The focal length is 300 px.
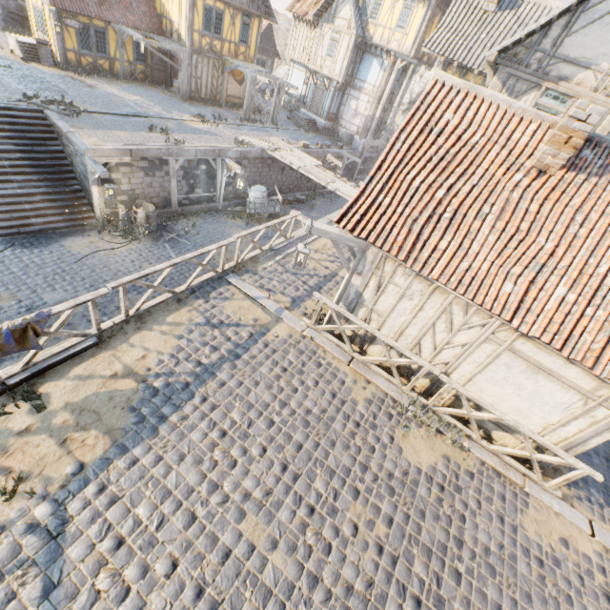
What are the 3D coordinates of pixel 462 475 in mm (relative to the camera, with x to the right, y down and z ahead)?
(3354, 3617, 6484)

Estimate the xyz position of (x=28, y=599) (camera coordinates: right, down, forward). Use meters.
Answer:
(-3.25, 3.46, 3.58)

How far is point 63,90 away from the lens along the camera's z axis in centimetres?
1608

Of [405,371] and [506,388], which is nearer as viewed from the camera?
[506,388]

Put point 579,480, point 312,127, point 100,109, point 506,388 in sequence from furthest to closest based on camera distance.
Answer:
point 312,127, point 100,109, point 579,480, point 506,388

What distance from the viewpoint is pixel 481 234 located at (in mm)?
6191

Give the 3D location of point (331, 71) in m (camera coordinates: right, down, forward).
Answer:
(2.15, -19.09, 24.98)

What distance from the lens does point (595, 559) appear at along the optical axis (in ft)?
19.7

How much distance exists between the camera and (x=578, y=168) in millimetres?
6133

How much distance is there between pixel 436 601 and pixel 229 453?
13.0 ft

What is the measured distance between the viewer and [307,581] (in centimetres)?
445

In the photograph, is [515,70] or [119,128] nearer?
[515,70]

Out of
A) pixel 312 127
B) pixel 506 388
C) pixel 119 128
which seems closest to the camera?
pixel 506 388

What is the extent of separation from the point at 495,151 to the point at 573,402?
535 centimetres

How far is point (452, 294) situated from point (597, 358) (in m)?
2.61

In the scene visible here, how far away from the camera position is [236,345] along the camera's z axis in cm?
721

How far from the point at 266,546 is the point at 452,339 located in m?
5.20

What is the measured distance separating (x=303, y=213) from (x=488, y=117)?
1581 centimetres

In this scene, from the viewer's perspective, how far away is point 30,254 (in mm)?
11617

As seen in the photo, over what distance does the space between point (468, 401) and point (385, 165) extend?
18.9 ft

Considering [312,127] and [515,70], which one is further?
[312,127]

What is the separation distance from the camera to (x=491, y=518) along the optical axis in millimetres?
5980

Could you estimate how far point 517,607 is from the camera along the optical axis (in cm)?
500
